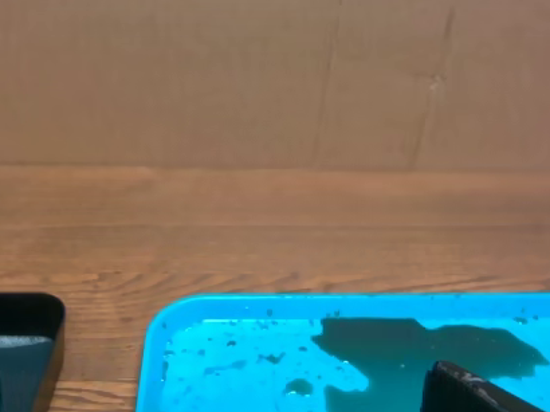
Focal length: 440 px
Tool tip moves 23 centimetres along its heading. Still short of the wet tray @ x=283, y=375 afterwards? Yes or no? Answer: no
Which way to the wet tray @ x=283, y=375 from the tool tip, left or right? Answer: right
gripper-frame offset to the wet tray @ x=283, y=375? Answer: 5.0 centimetres right; 15.0 centimetres down; 15.3 centimetres forward
